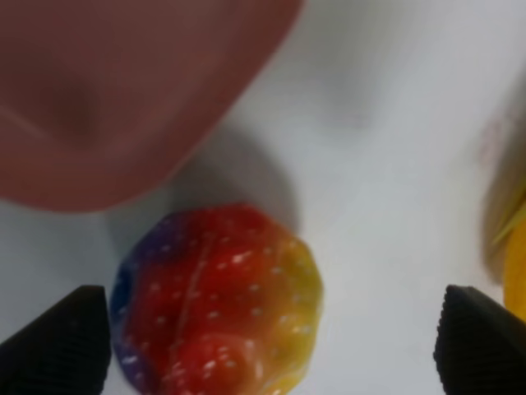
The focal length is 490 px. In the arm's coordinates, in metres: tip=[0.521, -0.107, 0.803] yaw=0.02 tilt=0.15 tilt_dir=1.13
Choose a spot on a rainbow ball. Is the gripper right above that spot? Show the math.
Rainbow ball: at (215, 300)
Going straight down, the gripper lands at: (275, 304)
Gap right in the image ≈ -0.015 m
Gap up in the image ≈ 0.002 m
Image right, in the arm's axes = (cos(yaw), sin(yaw)) = (cos(0.02), sin(0.02)) = (1.000, 0.020)
Image up, in the arm's axes = (-sin(yaw), cos(yaw)) = (-0.020, 1.000)
Move = gap right × image right + gap up × image up = -0.015 × (1.000, 0.020) + 0.002 × (-0.020, 1.000) = (-0.015, 0.002) m
New position = tip + move = (0.521, -0.107) + (-0.015, 0.002) = (0.506, -0.105) m
Distance to move = √((-0.015)² + 0.002²) = 0.015 m
Lined up (within 0.02 m)? 0.015 < 0.02, so yes
